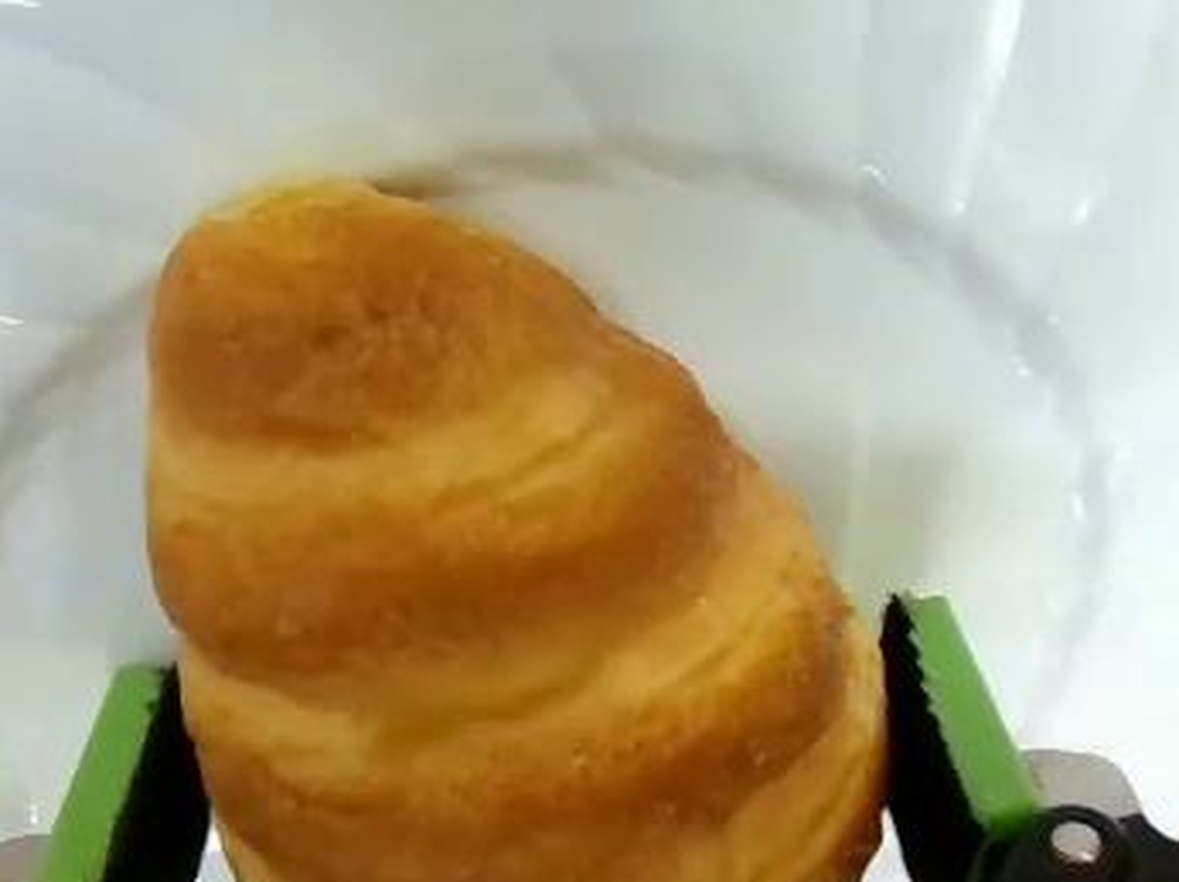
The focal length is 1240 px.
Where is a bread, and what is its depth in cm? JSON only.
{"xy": [499, 761], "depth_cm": 9.4}
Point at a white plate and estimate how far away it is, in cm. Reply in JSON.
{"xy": [1047, 171], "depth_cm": 10.8}
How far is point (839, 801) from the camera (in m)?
0.11
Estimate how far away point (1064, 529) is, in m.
0.13
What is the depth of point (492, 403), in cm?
9.2
